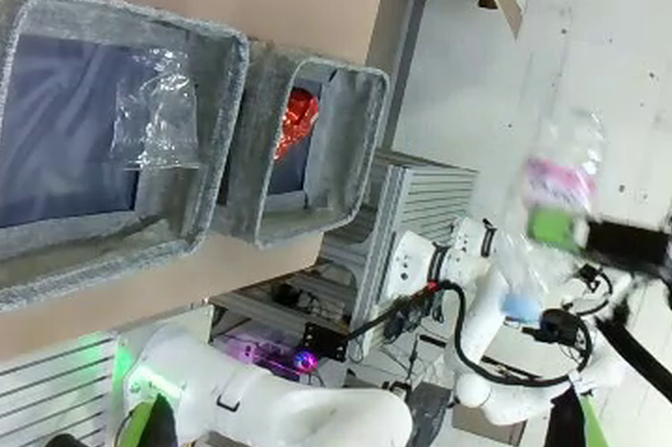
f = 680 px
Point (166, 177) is 0.8 inches above the table.
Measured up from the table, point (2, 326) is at 0.0 inches.
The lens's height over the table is 16.8 inches.
